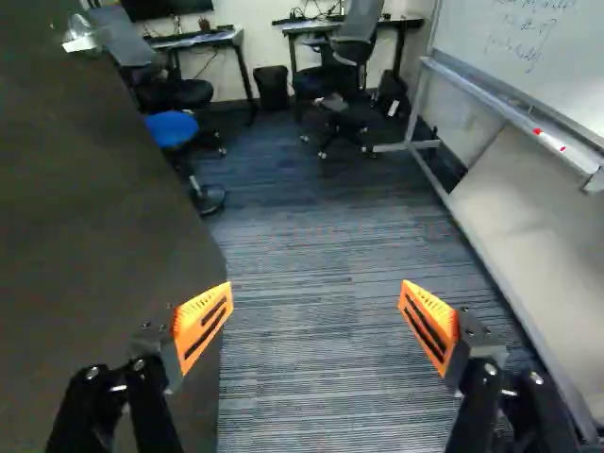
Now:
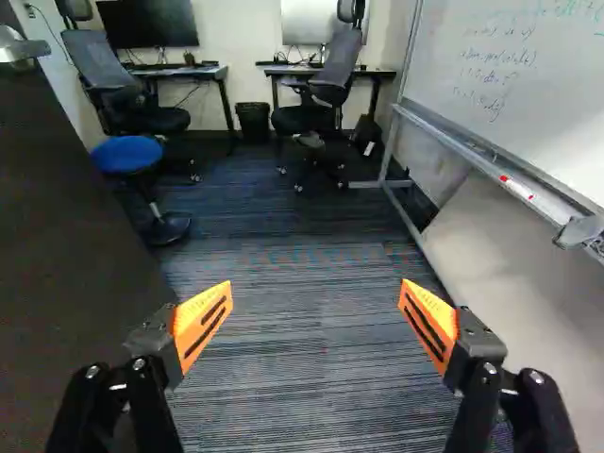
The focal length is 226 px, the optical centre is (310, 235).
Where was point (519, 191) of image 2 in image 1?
[551, 143]
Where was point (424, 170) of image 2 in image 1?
[453, 128]
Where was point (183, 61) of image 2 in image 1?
[199, 29]
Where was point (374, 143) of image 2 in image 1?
[398, 102]
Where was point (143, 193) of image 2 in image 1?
[179, 168]
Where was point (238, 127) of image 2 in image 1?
[257, 95]
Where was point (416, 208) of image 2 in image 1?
[444, 168]
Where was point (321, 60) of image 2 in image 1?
[341, 12]
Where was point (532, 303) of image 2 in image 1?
[558, 254]
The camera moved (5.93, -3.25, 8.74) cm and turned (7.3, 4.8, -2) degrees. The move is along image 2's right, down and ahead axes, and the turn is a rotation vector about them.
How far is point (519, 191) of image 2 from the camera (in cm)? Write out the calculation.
Match in image 1: (551, 143)
Lens distortion: too large to triangulate
Estimated depth ≈ 63.7 cm
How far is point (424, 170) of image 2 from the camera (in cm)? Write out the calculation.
Match in image 1: (453, 128)
Lens distortion: small
With the camera's turn undone = (453, 128) rotated by (-7.3, -4.8, 2) degrees = (425, 170)
Parallax in x = 425 - 424 = 1 px, too small to triangulate
Estimated depth ≈ 173.2 cm
